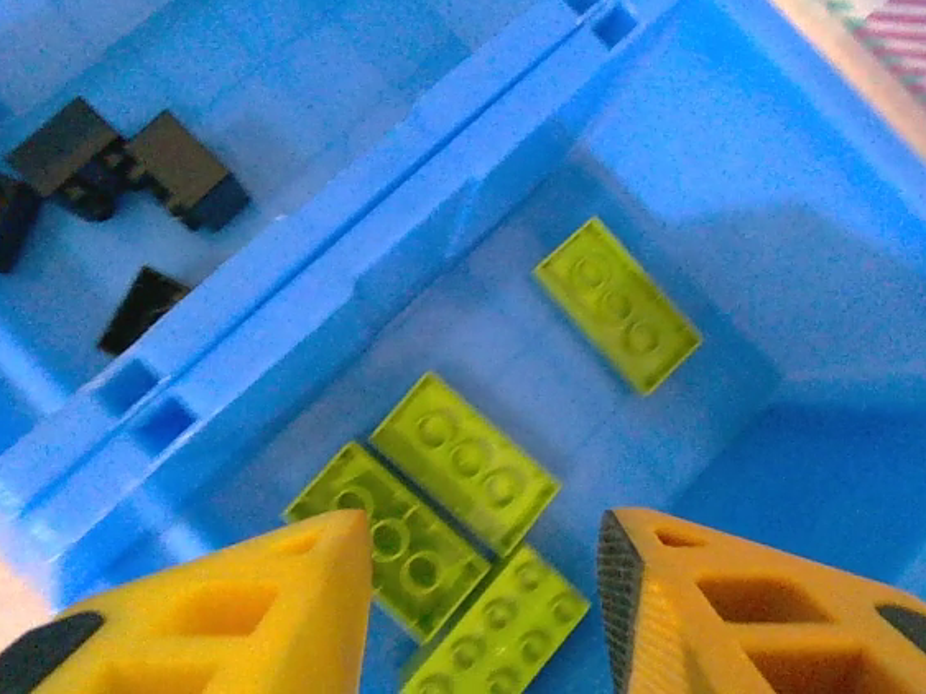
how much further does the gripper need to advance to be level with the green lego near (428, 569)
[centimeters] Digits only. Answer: 8.5
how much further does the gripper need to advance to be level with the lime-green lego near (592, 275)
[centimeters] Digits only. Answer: 16.3
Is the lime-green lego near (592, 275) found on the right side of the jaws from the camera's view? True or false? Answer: True
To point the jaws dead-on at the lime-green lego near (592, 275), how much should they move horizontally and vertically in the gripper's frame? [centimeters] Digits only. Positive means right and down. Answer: (4.3, 3.0)
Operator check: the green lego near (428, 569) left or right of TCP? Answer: left
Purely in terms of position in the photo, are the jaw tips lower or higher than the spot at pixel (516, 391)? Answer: Lower
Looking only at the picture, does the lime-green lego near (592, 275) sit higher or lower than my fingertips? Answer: Higher
